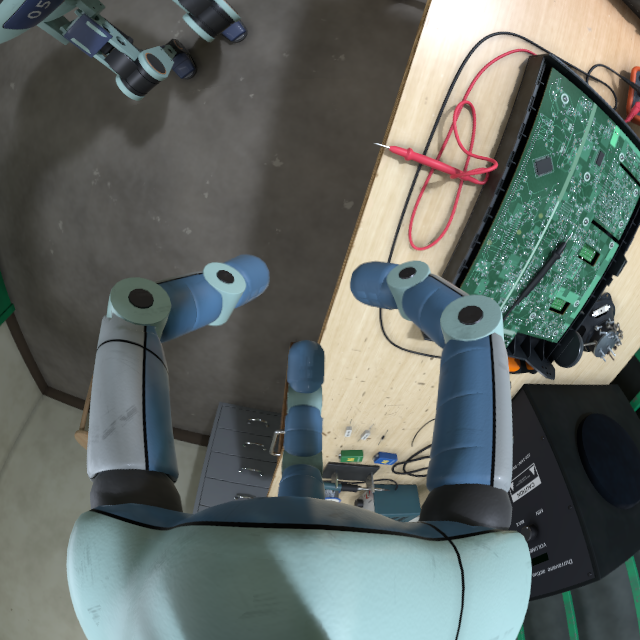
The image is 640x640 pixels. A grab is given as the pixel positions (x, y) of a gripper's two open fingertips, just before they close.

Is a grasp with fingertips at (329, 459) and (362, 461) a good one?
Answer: No

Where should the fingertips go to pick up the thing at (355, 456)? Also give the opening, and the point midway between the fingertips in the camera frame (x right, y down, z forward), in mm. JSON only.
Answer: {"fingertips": [[330, 452], [369, 454]], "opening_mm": 82, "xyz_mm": [61, 269, 578]}

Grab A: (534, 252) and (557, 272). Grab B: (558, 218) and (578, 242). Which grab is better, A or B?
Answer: A

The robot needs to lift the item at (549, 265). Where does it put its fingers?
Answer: [[529, 262], [547, 281]]

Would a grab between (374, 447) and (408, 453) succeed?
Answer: No

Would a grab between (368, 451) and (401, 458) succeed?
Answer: Yes

